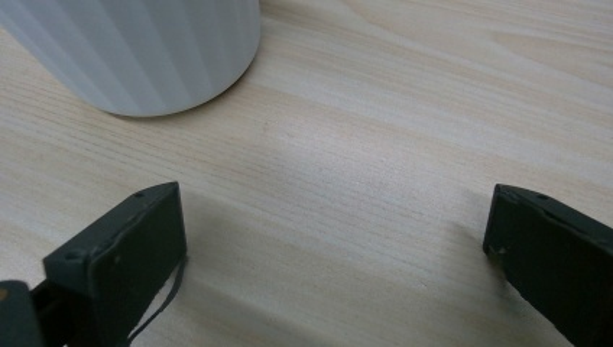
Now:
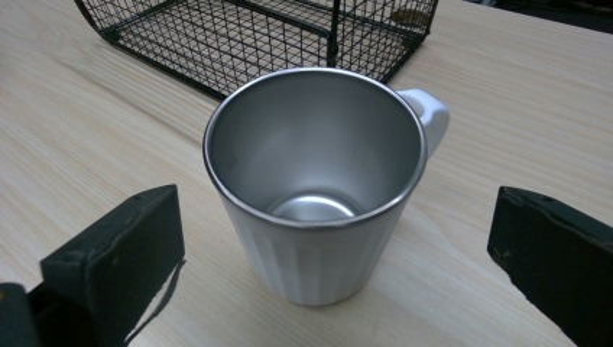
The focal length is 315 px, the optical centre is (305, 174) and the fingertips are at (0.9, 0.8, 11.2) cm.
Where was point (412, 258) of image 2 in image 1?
[312, 43]
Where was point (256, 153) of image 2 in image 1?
out of view
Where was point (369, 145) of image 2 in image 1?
out of view
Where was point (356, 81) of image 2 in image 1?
out of view
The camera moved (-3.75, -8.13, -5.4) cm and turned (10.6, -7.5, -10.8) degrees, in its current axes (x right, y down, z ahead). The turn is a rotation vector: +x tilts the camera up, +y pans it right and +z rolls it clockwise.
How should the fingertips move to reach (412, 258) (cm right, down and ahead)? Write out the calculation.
Same point in image 1: (312, 43)
Lens distortion: small
With the camera's turn undone = (312, 43) rotated by (-10.6, 7.5, 10.8) degrees = (370, 113)
Parallax in y = 113 − 258 = -145 px
Pixels from centre = 113 − 174 = -61 px
Depth = (focal length × move down − pixels from centre × move ahead) / parallax = (315 × (-8.13) − (-61) × (-5.4)) / (-145) = (-2560.95 − 329.4) / (-145) = -2890.35 / (-145) = 19.9 cm
Right of the camera = (x − centre x) × depth / focal length = (412 − 305) × 19.9 / 315 = 6.8 cm
Down from the camera = (y − centre y) × depth / focal length = (258 − 174) × 19.9 / 315 = 5.3 cm
Offset = (right, down, depth) − fingertips = (6.8, 5.3, 19.9) − (0.9, 0.8, 11.2) = (5.9, 4.5, 8.7) cm
Would closing now pinch that exact spot? no
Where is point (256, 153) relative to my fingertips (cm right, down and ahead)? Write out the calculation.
Same point in image 1: out of view, so can't triangulate
Depth ≈ 17.3 cm
Right of the camera = (x − centre x) × depth / focal length = (256 − 305) × 17.3 / 315 = -2.7 cm
Down from the camera = (y − centre y) × depth / focal length = (153 − 174) × 17.3 / 315 = -1.2 cm
Offset = (right, down, depth) − fingertips = (-2.7, -1.2, 17.3) − (0.9, 0.8, 11.2) = (-3.6, -2.0, 6.1) cm
Would closing now pinch that exact spot? no
